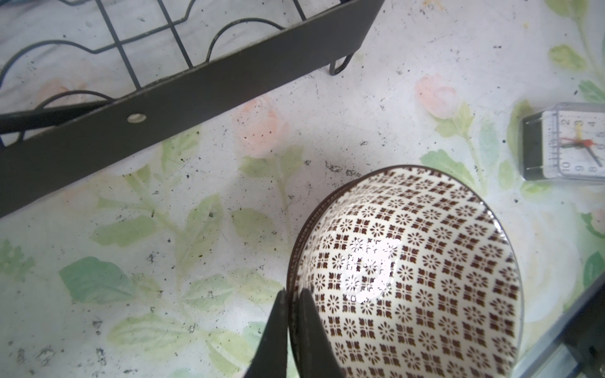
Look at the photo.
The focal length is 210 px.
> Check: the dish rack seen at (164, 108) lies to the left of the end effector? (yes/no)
Yes.
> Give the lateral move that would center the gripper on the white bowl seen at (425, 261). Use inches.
Right 3.4 in.
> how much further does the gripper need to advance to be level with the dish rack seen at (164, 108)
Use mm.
Around 58 mm.
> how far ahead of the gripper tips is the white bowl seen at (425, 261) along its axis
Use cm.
Around 3.8 cm.
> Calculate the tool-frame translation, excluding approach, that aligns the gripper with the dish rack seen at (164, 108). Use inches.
Left 2.7 in and up 2.7 in.
